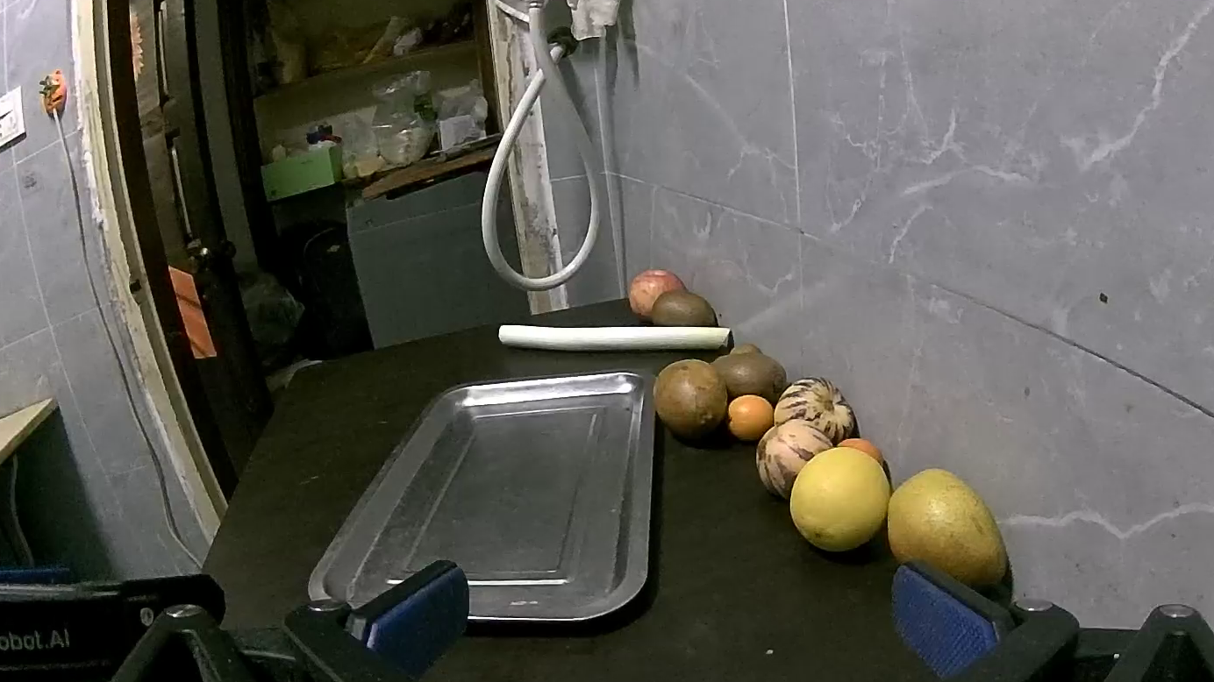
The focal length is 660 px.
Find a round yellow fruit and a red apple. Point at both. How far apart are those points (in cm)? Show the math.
Round yellow fruit: pixel (841, 497), depth ≈ 35.0 cm
Red apple: pixel (653, 285), depth ≈ 72.2 cm
Gap in the image plane ≈ 22.3 cm
Depth gap = 72.2 − 35.0 = 37.2 cm
Straight-line distance = √(gap in the image plane² + depth gap²) = √(22.3² + 37.2²) = 43.4 cm
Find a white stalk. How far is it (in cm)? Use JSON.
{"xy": [616, 335], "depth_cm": 66.6}
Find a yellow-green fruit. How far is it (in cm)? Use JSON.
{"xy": [945, 526], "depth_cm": 31.4}
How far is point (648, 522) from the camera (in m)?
0.395
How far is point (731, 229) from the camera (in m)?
0.589
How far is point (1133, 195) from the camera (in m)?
0.198
